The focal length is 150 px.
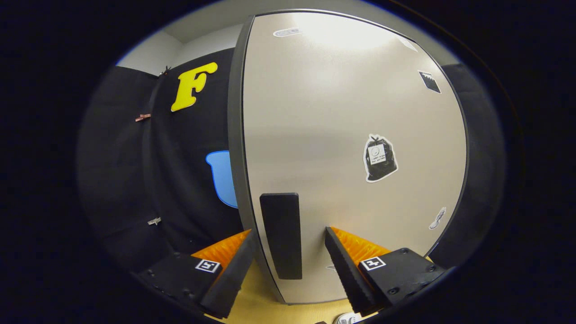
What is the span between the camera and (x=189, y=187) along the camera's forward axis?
0.666 metres

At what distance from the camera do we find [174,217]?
2.176 feet

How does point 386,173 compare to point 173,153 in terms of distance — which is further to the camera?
point 173,153

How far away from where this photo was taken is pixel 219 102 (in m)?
0.583

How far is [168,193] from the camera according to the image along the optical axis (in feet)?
2.134

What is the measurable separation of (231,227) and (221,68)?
0.990 metres

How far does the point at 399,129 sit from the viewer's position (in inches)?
4.95

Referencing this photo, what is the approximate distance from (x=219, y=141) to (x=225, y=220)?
475mm

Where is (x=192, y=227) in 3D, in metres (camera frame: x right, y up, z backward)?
(-0.617, -0.429, -0.696)

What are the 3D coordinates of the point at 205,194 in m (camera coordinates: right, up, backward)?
(-0.453, -0.158, -0.671)

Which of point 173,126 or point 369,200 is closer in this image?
point 369,200

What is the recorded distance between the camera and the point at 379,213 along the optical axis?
14.4cm

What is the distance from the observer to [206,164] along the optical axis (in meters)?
0.646

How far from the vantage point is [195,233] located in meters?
0.689

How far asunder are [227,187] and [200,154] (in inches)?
9.75

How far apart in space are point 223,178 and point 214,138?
0.220 metres

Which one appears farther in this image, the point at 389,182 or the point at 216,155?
the point at 216,155

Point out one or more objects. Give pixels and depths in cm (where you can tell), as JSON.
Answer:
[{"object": "black handle", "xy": [281, 235]}, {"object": "bag-shaped sticker", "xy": [380, 158], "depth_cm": 13.1}, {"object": "pale cabinet door", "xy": [341, 135]}]
